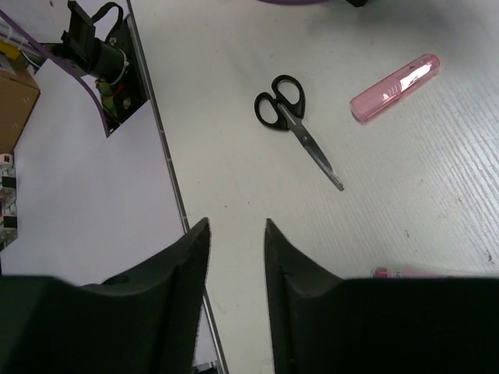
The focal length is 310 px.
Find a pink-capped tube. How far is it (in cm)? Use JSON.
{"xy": [408, 78], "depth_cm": 28.8}
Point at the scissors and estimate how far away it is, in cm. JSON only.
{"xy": [290, 113], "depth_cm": 35.7}
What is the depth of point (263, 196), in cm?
36.9
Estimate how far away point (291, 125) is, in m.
0.355
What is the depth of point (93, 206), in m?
0.561
